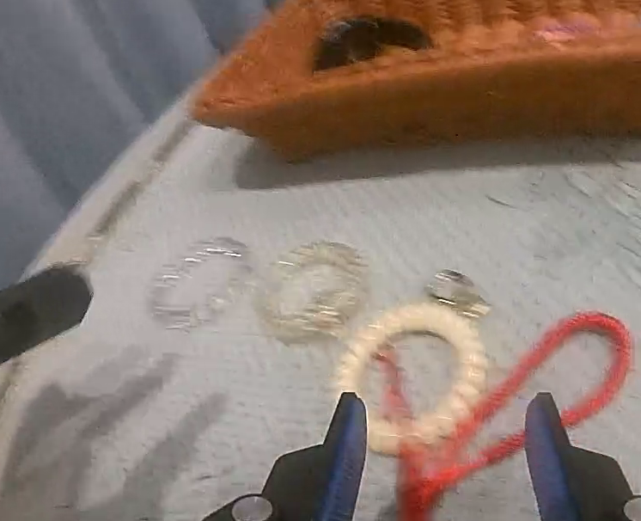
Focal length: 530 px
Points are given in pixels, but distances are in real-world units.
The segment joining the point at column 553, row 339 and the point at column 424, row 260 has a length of 6.9 centimetres.
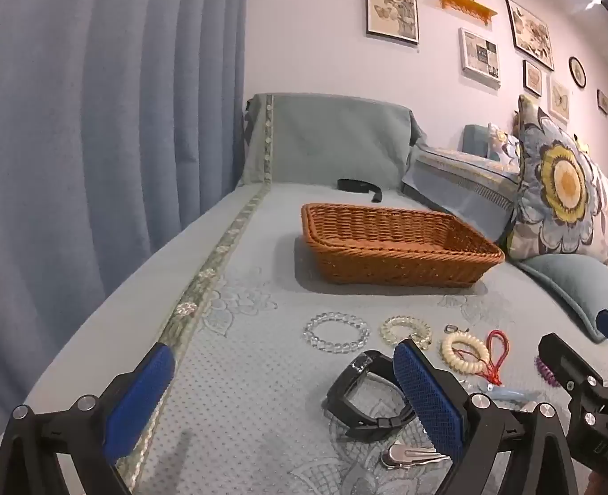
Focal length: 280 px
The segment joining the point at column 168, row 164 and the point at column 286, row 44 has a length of 107.0 centimetres.
